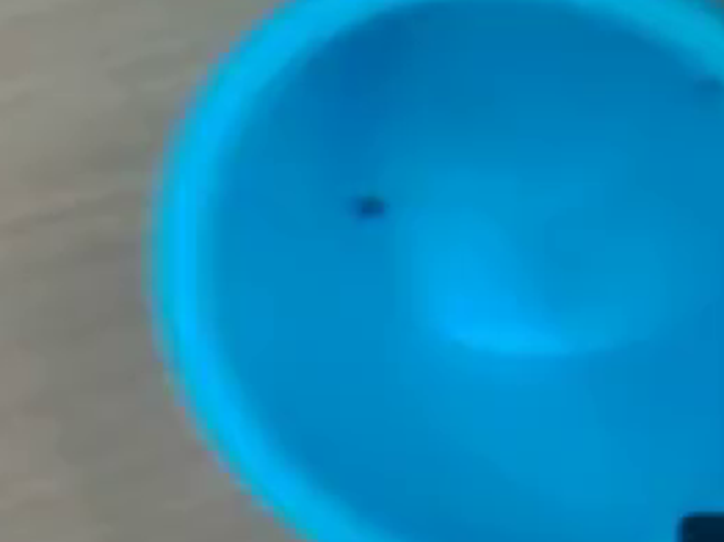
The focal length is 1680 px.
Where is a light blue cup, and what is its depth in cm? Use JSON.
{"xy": [496, 203], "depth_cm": 30.4}
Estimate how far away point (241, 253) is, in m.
0.253
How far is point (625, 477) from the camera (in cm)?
26.3
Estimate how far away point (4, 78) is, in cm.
30.9
